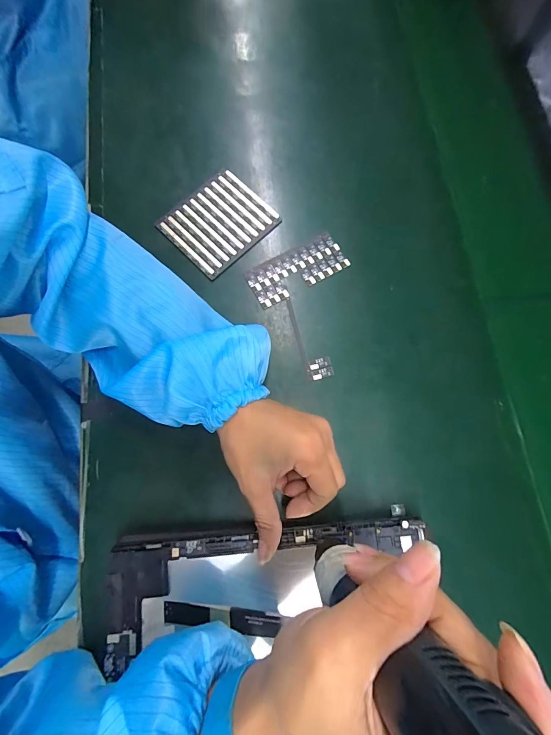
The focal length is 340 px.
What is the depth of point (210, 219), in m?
0.346
